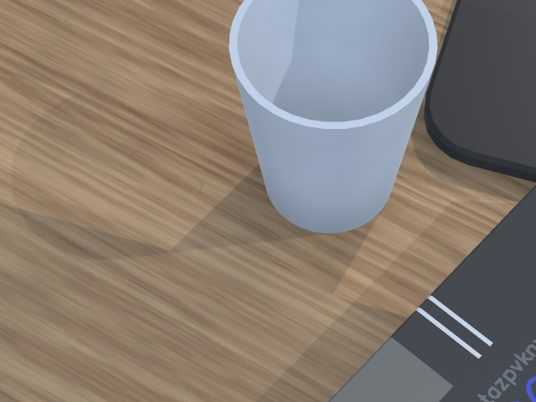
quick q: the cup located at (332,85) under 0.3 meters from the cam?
No
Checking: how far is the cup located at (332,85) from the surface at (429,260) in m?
About 0.082 meters.
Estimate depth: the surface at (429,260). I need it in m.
It's roughly 0.638 meters from the lens.
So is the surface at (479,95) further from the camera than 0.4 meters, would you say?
Yes
